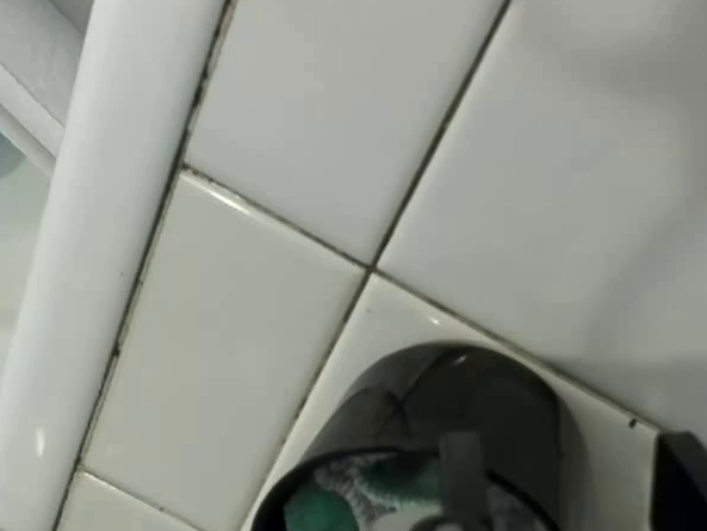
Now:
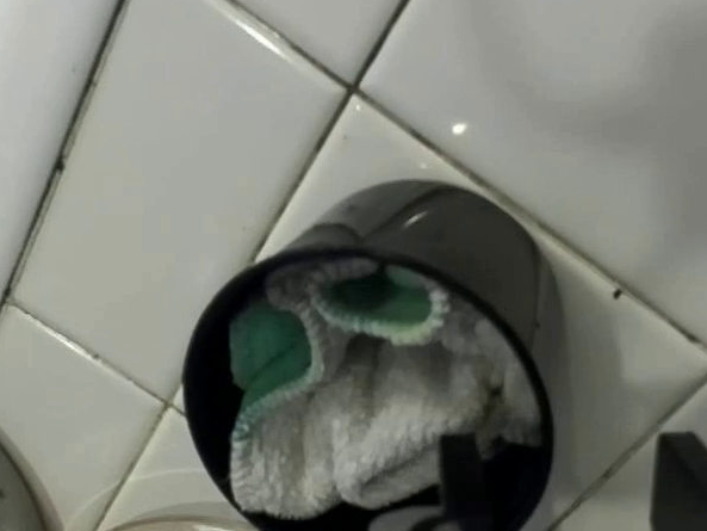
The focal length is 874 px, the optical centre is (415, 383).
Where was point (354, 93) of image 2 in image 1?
[373, 272]
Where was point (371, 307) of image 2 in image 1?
[407, 480]
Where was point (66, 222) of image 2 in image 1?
[125, 398]
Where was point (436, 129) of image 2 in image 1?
[449, 296]
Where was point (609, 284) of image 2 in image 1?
[625, 415]
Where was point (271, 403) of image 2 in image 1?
out of view
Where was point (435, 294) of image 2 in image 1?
hidden
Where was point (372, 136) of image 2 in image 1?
[392, 306]
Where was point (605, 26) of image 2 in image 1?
[591, 200]
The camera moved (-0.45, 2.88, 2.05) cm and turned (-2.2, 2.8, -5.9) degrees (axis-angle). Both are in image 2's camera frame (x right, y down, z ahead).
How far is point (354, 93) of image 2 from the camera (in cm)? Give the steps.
Same point in image 1: (373, 272)
Lens distortion: small
With the camera's turn undone = (373, 272) rotated by (2.2, -2.8, 5.9) degrees = (343, 231)
Parallax in y = 231 − 93 = 138 px
Pixels from centre = 231 − 383 = -152 px
Depth = (focal length × move down − pixels from centre × move ahead) ÷ parallax = (874 × 2.88 − (-152) × 2.05) ÷ 138 = (2517.12 − (-311.6)) ÷ 138 = 2828.72 ÷ 138 = 20.5 cm
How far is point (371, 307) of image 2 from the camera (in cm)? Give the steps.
Same point in image 1: (407, 480)
Lens distortion: small
With the camera's turn undone = (407, 480) rotated by (2.2, -2.8, 5.9) degrees = (356, 443)
Parallax in y = 443 − 307 = 136 px
Pixels from centre = 443 − 383 = 60 px
Depth = (focal length × move down − pixels from centre × move ahead) ÷ parallax = (874 × 2.88 − 60 × 2.05) ÷ 136 = (2517.12 − 123) ÷ 136 = 2394.12 ÷ 136 = 17.6 cm
